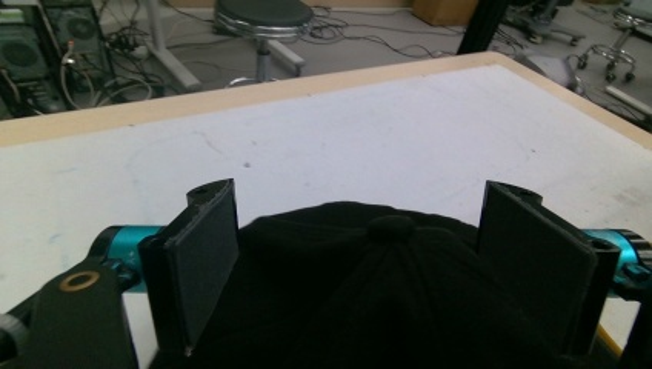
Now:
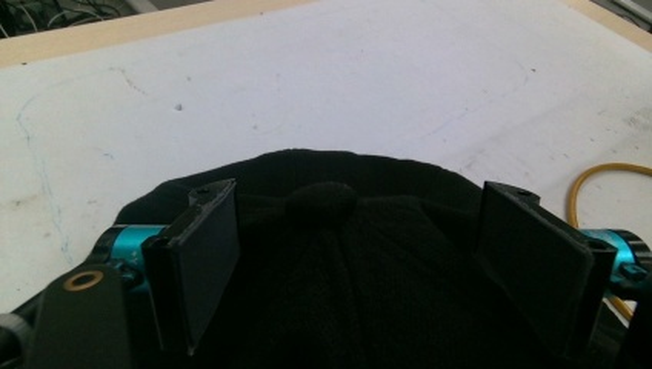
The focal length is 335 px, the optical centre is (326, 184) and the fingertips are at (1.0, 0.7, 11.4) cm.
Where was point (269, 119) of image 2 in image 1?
[318, 178]
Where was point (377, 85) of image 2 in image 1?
[404, 156]
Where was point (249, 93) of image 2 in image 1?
[302, 156]
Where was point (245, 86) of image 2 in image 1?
[298, 151]
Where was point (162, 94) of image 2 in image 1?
[234, 154]
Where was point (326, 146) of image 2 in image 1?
[370, 201]
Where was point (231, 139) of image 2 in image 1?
[288, 192]
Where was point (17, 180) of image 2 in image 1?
[127, 213]
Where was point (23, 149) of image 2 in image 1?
[131, 190]
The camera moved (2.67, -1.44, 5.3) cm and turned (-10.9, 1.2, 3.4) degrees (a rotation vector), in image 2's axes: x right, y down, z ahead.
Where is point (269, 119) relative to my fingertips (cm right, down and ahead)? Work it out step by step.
In image 1: (318, 178)
Lens distortion: small
Corrected for the turn = (318, 178) rotated by (10.9, -1.2, -3.4) degrees = (308, 114)
Parallax in x = 308 − 269 = 39 px
Pixels from centre = 308 − 326 = -18 px
Depth = (focal length × move right − pixels from centre × move ahead) ÷ parallax = (335 × 2.67 − (-18) × 5.3) ÷ 39 = (894.45 − (-95.4)) ÷ 39 = 989.85 ÷ 39 = 25.4 cm
Right of the camera = (x − centre x) × depth ÷ focal length = (269 − 326) × 25.4 ÷ 335 = -4.3 cm
Down from the camera = (y − centre y) × depth ÷ focal length = (119 − 184) × 25.4 ÷ 335 = -4.9 cm
Offset = (right, down, depth) − fingertips = (-4.3, -4.9, 25.4) − (1.0, 0.7, 11.4) = (-5.3, -5.6, 14.0) cm
If I closed now, would that point be between the fingertips? no
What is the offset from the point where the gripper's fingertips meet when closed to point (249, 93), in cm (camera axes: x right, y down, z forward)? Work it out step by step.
In image 1: (302, 156)
Lens distortion: small
Corrected for the turn = (302, 156) rotated by (10.9, -1.2, -3.4) degrees = (290, 92)
Parallax in x = 290 − 249 = 41 px
Pixels from centre = 290 − 326 = -36 px
Depth = (focal length × move right − pixels from centre × move ahead) ÷ parallax = (335 × 2.67 − (-36) × 5.3) ÷ 41 = (894.45 − (-190.8)) ÷ 41 = 1085.25 ÷ 41 = 26.5 cm
Right of the camera = (x − centre x) × depth ÷ focal length = (249 − 326) × 26.5 ÷ 335 = -6.1 cm
Down from the camera = (y − centre y) × depth ÷ focal length = (93 − 184) × 26.5 ÷ 335 = -7.2 cm
Offset = (right, down, depth) − fingertips = (-6.1, -7.2, 26.5) − (1.0, 0.7, 11.4) = (-7.1, -7.9, 15.1) cm
If I closed now, would that point be between the fingertips? no
